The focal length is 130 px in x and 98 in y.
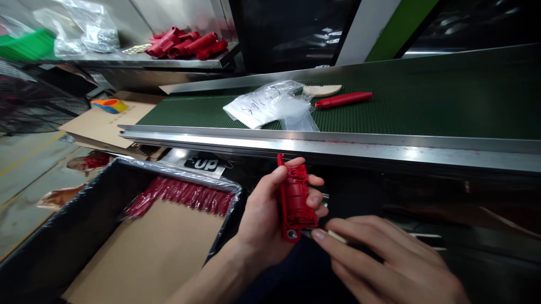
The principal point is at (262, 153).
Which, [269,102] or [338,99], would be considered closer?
[338,99]

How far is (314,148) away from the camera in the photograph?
0.285 m

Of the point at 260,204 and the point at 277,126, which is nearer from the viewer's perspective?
the point at 260,204

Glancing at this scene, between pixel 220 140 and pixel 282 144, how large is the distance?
0.564 feet

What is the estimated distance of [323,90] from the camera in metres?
0.370

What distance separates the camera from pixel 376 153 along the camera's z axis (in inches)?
9.71

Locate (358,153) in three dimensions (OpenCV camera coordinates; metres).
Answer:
(0.184, 0.001, 0.257)

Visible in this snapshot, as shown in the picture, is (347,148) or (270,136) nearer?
(347,148)

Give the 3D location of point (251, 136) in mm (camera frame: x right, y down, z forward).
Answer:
(-29, -57, 347)

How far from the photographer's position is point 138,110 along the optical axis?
2.517 feet

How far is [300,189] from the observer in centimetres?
16.9

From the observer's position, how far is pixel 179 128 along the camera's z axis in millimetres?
440

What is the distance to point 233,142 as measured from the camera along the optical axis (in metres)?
0.350

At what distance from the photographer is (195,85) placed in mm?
596

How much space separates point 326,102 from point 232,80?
40.2 centimetres

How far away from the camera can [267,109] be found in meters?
0.381

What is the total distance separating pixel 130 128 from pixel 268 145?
1.882 ft

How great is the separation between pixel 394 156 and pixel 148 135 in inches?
26.82

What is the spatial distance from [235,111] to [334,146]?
303 millimetres

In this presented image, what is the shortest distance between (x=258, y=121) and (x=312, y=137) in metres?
0.155

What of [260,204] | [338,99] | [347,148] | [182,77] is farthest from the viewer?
[182,77]

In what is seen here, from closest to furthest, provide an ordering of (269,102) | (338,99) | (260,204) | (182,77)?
(260,204) → (338,99) → (269,102) → (182,77)

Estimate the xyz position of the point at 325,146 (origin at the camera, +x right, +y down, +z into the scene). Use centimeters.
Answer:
(13.2, -1.9, 28.0)
